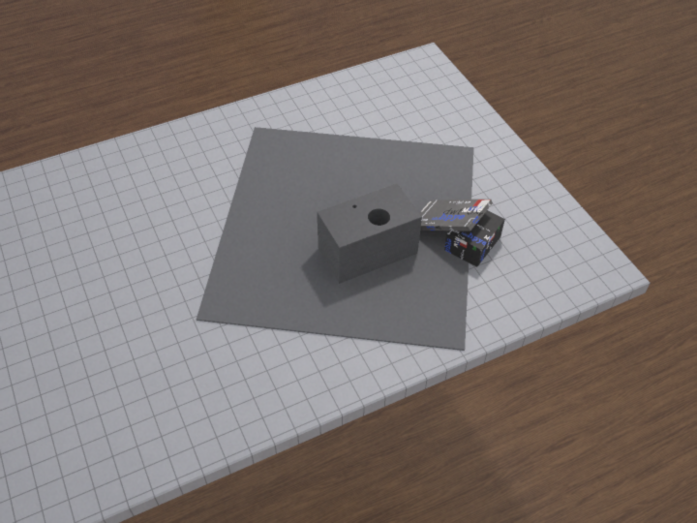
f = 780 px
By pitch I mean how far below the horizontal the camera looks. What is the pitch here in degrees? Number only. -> 51
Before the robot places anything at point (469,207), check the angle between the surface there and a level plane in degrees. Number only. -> 33
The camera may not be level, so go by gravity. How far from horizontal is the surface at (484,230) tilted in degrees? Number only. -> 0
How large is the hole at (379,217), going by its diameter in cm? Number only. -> 3.1
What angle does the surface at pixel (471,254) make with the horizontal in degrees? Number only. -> 90
